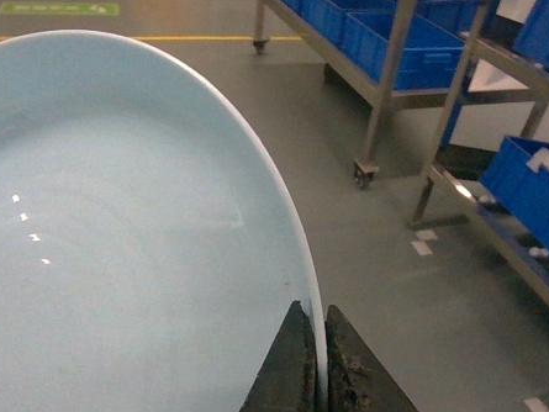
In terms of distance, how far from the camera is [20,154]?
0.15 meters

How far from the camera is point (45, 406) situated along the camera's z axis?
122 millimetres

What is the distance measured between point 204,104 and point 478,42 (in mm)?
1430

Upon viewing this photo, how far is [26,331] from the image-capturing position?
131 millimetres

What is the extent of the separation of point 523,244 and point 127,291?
1674mm

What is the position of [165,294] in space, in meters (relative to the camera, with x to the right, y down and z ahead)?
(-0.027, 0.022, 0.122)

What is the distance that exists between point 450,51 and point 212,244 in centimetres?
181.1

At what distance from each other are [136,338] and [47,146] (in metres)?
0.06

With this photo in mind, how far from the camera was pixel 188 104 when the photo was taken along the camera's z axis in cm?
11.9

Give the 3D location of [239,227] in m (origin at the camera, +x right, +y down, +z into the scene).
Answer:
(-0.008, 0.005, 0.116)

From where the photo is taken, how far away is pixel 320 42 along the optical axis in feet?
6.98

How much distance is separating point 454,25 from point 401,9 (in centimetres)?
97.6

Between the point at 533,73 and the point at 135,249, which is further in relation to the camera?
the point at 533,73

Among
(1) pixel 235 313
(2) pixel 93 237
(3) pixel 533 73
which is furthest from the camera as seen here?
(3) pixel 533 73

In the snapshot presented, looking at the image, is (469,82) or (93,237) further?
(469,82)

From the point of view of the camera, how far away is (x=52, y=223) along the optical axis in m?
0.14

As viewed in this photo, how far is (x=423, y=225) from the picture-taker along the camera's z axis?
176.8 cm

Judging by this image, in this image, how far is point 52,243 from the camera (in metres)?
0.14

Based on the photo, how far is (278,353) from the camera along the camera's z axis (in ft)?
0.27

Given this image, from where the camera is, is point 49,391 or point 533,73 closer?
point 49,391

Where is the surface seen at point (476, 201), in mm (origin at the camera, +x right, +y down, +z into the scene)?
(590, -12, 1458)

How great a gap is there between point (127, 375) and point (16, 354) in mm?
35

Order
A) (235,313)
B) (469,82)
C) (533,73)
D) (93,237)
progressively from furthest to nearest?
(469,82) > (533,73) > (93,237) > (235,313)
